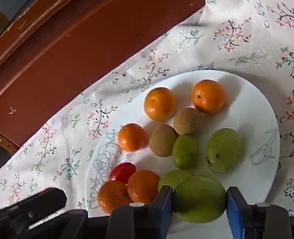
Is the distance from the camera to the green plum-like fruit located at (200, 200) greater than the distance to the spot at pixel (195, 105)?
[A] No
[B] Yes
A

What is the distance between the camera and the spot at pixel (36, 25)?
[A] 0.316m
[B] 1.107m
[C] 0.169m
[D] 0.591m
A

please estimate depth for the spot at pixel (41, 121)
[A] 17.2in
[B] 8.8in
A

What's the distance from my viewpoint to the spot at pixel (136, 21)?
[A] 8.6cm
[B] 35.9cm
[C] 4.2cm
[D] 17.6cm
B

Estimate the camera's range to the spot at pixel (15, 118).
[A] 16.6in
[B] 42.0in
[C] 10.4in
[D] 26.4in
A

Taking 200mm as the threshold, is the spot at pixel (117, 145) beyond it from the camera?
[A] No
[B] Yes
B

